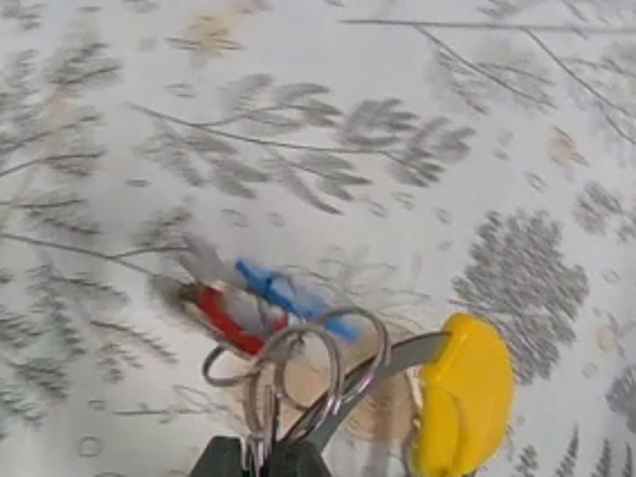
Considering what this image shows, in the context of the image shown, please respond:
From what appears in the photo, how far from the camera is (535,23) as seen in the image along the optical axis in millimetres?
297

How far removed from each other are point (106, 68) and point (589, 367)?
0.661 ft

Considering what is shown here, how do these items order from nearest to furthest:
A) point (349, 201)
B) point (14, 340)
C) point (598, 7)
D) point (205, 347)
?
point (14, 340) → point (205, 347) → point (349, 201) → point (598, 7)

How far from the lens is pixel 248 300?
0.821 feet

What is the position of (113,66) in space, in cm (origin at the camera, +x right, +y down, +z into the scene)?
(-5.2, -4.3, 22.8)

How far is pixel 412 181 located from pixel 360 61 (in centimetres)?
4.0

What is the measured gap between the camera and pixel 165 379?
0.784 feet

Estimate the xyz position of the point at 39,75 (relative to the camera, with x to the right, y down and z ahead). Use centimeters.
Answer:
(-6.9, -4.0, 21.9)

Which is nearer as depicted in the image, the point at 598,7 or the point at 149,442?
the point at 149,442

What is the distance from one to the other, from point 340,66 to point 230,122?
0.127 ft

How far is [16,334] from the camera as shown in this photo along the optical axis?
218 mm

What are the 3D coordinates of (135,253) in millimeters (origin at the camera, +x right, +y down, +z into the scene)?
(-49, 4, 233)

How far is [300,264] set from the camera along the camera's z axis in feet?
0.848

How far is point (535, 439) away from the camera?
311 millimetres

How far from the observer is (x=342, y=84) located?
10.31 inches

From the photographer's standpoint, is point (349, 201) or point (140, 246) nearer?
point (140, 246)

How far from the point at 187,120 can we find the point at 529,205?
0.408 ft

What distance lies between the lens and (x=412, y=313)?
28.0 cm

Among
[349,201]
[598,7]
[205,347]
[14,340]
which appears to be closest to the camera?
[14,340]

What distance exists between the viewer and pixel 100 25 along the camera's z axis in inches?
8.89

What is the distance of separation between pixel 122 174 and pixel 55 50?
34mm

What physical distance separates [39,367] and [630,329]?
0.218 meters

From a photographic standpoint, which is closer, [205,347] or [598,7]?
[205,347]
